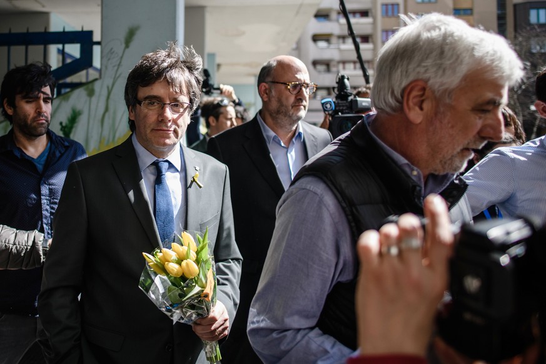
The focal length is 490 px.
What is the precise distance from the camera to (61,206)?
224 centimetres

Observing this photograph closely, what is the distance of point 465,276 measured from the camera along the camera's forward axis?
76cm

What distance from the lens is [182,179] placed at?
2547 millimetres

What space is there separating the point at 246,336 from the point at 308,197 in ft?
7.15

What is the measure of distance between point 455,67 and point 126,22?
443 cm

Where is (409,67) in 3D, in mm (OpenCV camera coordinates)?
(413, -346, 1480)

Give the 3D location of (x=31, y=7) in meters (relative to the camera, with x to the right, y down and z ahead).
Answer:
(-3.69, -2.67, 7.50)

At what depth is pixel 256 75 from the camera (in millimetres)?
15055

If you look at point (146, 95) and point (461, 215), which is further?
point (146, 95)

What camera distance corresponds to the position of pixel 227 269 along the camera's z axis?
253 cm

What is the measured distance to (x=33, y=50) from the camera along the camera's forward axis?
798cm

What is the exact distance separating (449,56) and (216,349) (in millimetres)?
1589

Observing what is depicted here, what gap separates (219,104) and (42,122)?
3101 millimetres

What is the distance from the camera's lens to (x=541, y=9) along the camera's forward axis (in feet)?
135

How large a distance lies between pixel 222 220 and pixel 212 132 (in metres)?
3.67

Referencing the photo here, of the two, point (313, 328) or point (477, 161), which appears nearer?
point (313, 328)

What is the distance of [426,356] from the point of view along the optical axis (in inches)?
35.4

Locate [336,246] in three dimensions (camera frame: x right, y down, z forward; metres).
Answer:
(0.19, 0.19, 1.44)

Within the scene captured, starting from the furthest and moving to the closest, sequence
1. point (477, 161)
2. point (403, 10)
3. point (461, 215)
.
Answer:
point (403, 10) > point (477, 161) > point (461, 215)

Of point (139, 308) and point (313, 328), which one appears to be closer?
point (313, 328)

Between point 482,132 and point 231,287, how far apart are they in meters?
1.46

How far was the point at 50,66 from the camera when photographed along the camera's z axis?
3607 mm

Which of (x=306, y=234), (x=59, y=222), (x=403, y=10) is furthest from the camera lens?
(x=403, y=10)
